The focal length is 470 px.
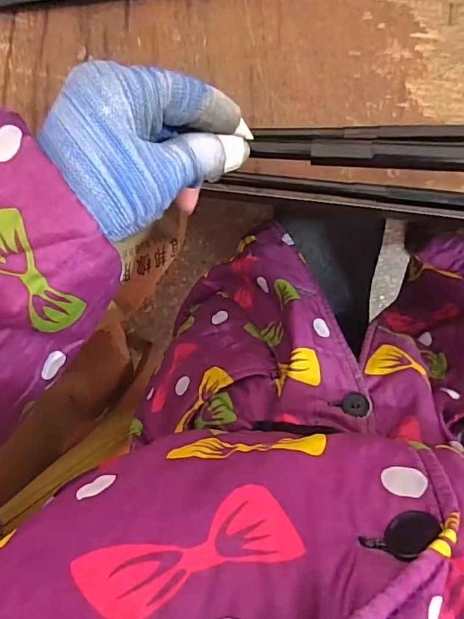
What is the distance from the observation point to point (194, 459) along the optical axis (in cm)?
21.2

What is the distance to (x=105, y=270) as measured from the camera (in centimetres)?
21.1

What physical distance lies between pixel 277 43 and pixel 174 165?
0.15m

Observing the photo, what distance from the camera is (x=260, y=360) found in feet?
1.25

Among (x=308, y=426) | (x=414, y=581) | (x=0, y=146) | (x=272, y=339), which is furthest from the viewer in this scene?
(x=272, y=339)

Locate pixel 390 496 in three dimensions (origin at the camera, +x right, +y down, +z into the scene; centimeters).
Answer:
(6.0, 7.0, 18.2)

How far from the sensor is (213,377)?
375 millimetres

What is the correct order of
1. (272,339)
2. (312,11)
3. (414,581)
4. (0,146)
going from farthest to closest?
(272,339) → (312,11) → (0,146) → (414,581)

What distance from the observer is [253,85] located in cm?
30.1

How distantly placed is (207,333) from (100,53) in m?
0.24

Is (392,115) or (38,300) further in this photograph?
(392,115)

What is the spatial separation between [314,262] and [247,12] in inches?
8.99

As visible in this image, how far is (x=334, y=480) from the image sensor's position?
190 millimetres

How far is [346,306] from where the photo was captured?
0.47 metres

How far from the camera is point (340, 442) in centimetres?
21.3

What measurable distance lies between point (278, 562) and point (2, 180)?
17.6 cm

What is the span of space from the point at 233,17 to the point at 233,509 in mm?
290

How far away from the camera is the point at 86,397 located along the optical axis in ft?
2.08

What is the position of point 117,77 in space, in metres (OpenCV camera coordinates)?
(-0.046, -0.094, 0.183)

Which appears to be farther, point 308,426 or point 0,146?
point 308,426

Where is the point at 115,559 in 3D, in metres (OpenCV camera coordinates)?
(-0.038, 0.081, 0.153)

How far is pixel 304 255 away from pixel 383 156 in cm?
16.5

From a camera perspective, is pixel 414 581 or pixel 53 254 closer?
pixel 414 581
